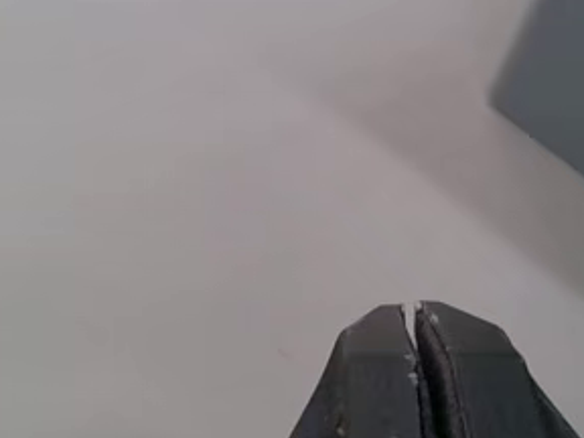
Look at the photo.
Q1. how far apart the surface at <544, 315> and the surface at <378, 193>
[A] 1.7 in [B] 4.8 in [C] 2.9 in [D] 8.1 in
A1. [A] 1.7 in

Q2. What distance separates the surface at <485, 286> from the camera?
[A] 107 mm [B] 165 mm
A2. [B] 165 mm

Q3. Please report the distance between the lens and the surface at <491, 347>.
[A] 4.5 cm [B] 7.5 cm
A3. [B] 7.5 cm

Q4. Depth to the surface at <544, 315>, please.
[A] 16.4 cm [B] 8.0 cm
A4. [A] 16.4 cm

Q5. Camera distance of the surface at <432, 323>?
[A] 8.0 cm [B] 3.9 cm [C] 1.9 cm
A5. [A] 8.0 cm

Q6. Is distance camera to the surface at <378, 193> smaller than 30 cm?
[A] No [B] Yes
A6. [B] Yes

